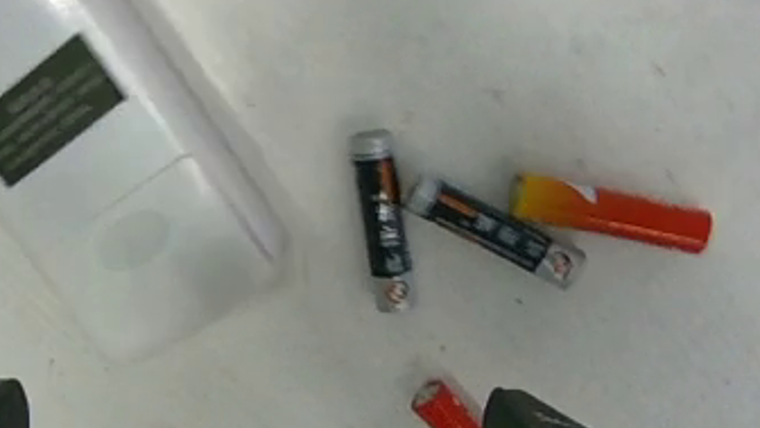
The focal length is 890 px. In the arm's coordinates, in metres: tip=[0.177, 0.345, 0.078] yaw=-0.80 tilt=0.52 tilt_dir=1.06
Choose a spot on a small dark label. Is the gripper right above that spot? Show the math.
Small dark label: pixel (50, 107)
Spot straight below the gripper: (306, 257)
Gap right in the image ≈ -0.055 m
Gap up in the image ≈ 0.038 m
Image right, in the arm's axes = (cos(yaw), sin(yaw)) = (cos(-0.80), sin(-0.80)) = (0.697, -0.717)
Image up, in the arm's axes = (-sin(yaw), cos(yaw)) = (0.717, 0.697)
Move = gap right × image right + gap up × image up = -0.055 × (0.697, -0.717) + 0.038 × (0.717, 0.697) = (-0.011, 0.066) m
Target = tip + move = (0.177, 0.345) + (-0.011, 0.066) = (0.166, 0.411) m
Distance to move = √((-0.011)² + 0.066²) = 0.067 m
Lined up (within 0.02 m)? 0.067 ≥ 0.02, so no
